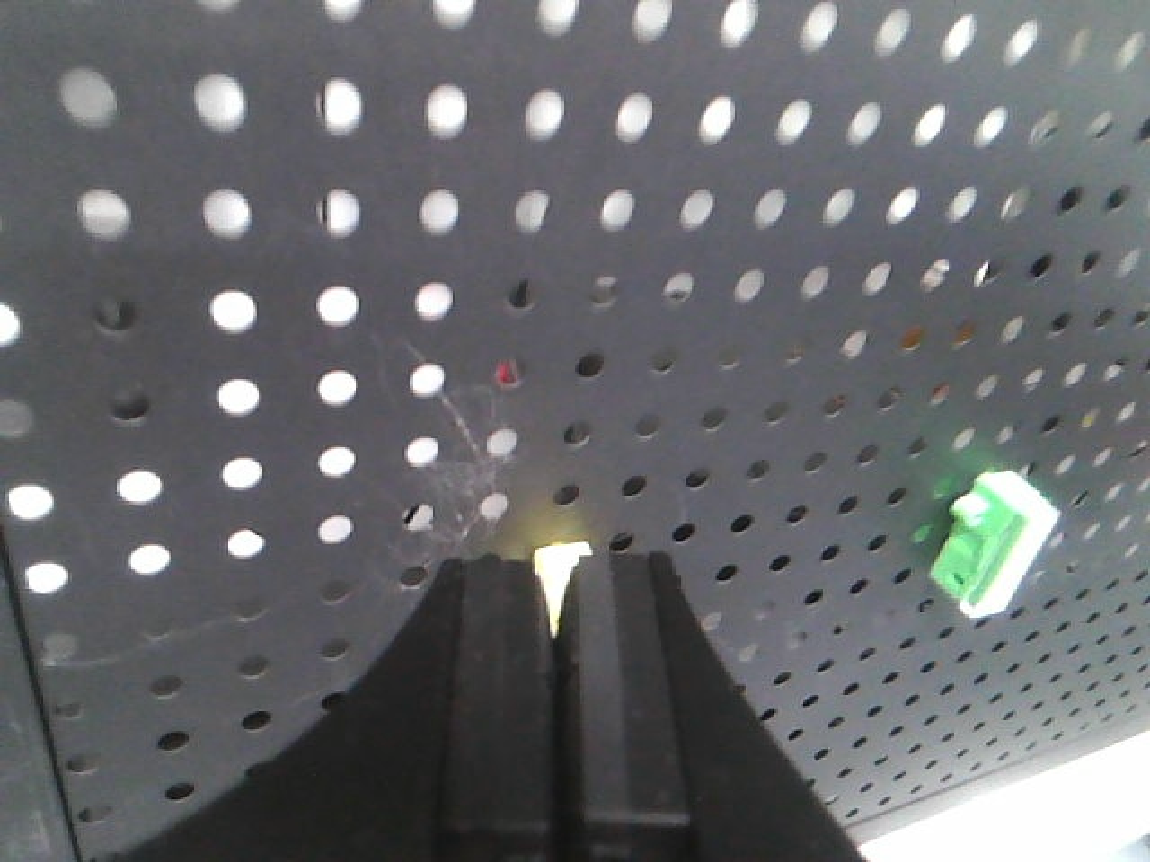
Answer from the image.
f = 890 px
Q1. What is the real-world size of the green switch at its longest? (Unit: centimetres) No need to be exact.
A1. 4 cm

